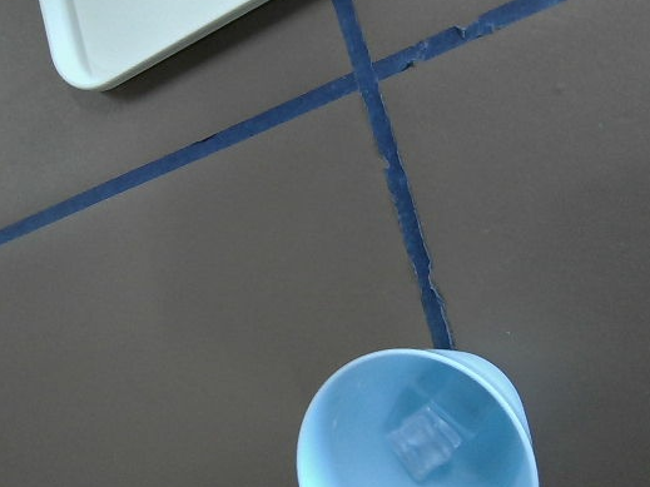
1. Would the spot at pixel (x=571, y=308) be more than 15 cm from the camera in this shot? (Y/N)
Y.
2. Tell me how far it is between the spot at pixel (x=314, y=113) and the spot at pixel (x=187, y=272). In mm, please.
110 mm.
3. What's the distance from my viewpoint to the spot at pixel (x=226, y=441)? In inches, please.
11.9 in.
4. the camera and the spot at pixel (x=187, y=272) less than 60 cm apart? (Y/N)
Y.
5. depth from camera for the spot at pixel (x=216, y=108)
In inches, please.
12.4 in.
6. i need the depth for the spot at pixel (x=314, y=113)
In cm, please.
29.2 cm.
